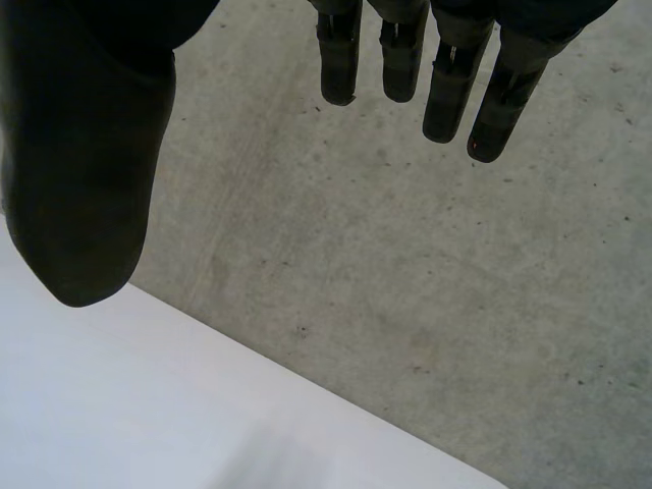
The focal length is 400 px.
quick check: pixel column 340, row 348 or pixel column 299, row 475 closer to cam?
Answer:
pixel column 299, row 475
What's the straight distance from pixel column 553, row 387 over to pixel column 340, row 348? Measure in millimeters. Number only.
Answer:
343
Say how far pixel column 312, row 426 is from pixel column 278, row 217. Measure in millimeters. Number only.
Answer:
334
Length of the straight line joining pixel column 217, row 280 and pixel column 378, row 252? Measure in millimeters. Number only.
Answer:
289
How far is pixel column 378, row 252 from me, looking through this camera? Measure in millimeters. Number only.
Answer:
661
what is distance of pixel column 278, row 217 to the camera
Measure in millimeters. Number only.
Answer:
686
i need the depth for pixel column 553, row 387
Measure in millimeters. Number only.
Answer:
631
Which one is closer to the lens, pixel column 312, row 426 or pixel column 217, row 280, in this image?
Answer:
pixel column 312, row 426
